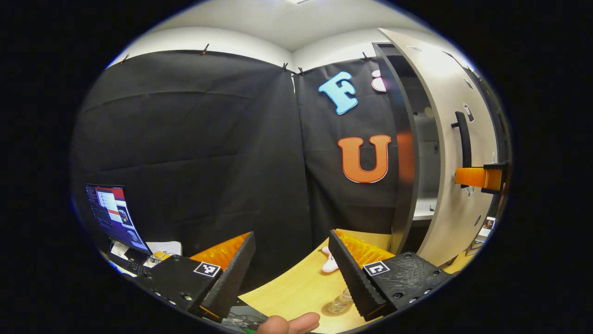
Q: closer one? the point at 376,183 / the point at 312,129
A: The point at 376,183
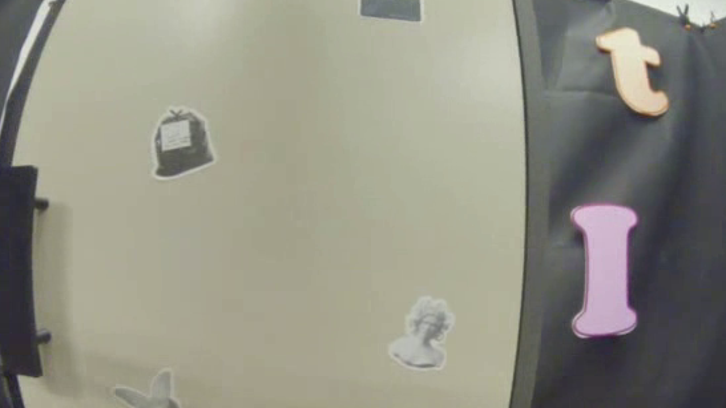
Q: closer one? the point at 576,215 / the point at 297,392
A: The point at 297,392
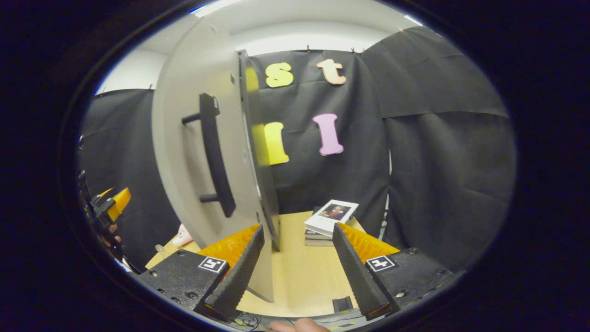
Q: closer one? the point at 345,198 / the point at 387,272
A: The point at 387,272
